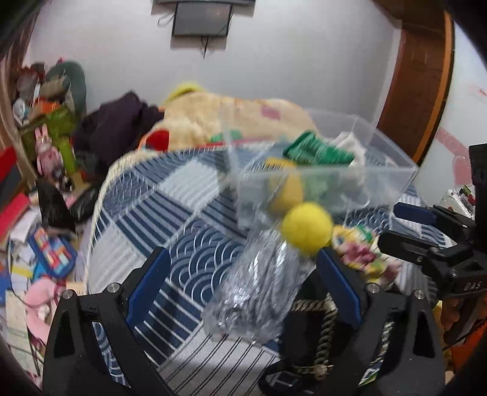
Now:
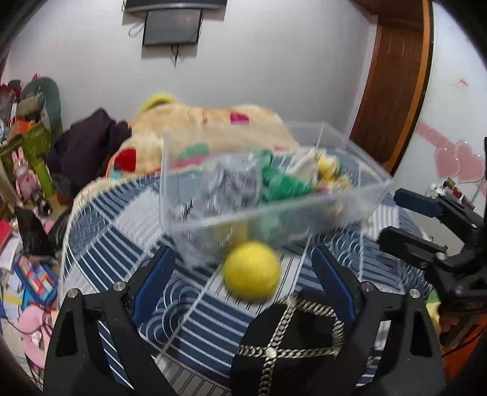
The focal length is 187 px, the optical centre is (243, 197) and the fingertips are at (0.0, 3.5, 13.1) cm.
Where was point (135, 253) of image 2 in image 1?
[184, 214]
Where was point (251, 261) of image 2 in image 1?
[310, 217]
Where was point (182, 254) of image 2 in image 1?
[238, 213]
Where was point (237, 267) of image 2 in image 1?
[297, 222]
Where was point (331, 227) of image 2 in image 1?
[364, 206]
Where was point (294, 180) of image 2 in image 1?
[338, 149]
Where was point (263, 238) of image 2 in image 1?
[315, 200]
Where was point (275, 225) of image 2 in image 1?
[324, 189]
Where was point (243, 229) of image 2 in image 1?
[299, 188]
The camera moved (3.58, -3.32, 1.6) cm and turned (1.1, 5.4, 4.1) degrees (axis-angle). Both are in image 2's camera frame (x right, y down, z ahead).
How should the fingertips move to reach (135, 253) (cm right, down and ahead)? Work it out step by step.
Match in image 1: (184, 214)
Lens distortion: too large to triangulate
Depth ≈ 17.2 cm
Right of the camera ≈ -11.7 cm
Down from the camera ≈ 6.1 cm
Offset = (right, down, depth) − fingertips = (-11.7, 6.1, 17.2) − (0.0, 3.5, 13.1) = (-11.7, 2.6, 4.1) cm
Between the fingers? no
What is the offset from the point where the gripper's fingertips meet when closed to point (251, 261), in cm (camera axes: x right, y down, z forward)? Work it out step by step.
Match in image 1: (310, 217)
Lens distortion: small
Corrected for the turn = (310, 217) rotated by (-1.1, -5.4, -4.1) degrees = (292, 216)
Disparity in y = 216 − 261 = -45 px
Pixels from centre = 216 − 197 = 19 px
Depth = (focal length × move down − pixels from centre × move ahead) ÷ disparity = (187 × (-3.32) − 19 × 1.6) ÷ (-45) = (-620.84 − 30.4) ÷ (-45) = -651.24 ÷ (-45) = 14.5 cm
Right of the camera ≈ 0.7 cm
Down from the camera ≈ 5.2 cm
Offset = (right, down, depth) − fingertips = (0.7, 5.2, 14.5) − (0.0, 3.5, 13.1) = (0.7, 1.7, 1.4) cm
Between the fingers? no
